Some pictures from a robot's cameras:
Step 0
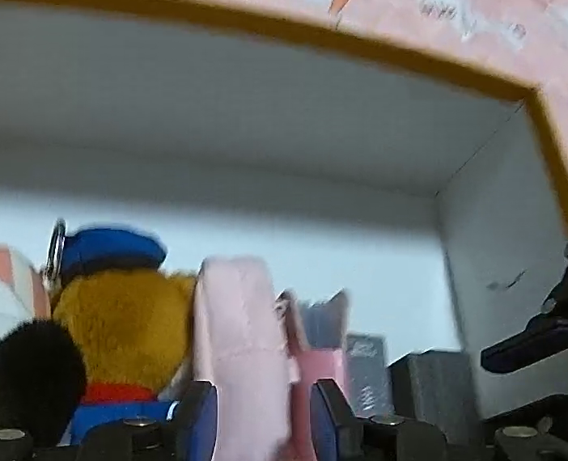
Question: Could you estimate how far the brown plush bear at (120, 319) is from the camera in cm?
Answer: Around 21.1 cm.

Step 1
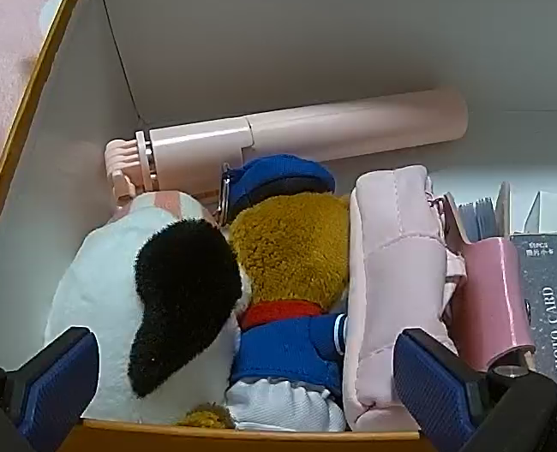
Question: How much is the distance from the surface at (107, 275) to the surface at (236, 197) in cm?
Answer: Around 6.7 cm.

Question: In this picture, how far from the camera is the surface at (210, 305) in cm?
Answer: Around 18.6 cm.

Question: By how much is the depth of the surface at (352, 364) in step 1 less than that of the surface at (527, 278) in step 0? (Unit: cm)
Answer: 9.7 cm.

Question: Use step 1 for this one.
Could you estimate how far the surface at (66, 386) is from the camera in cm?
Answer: Around 11.3 cm.

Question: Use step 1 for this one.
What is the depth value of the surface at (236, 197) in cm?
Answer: Around 23.9 cm.

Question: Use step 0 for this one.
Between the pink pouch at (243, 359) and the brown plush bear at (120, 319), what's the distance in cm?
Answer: Around 4.9 cm.

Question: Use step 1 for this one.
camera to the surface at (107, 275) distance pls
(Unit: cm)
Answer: Around 19.0 cm.

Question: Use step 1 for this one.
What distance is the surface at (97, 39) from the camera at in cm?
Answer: Around 24.3 cm.

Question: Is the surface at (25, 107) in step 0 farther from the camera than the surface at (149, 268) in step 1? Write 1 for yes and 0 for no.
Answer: 1

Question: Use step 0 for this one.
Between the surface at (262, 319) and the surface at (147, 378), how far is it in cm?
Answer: Around 4.7 cm.

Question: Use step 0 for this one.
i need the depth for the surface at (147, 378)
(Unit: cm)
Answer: Around 20.6 cm.

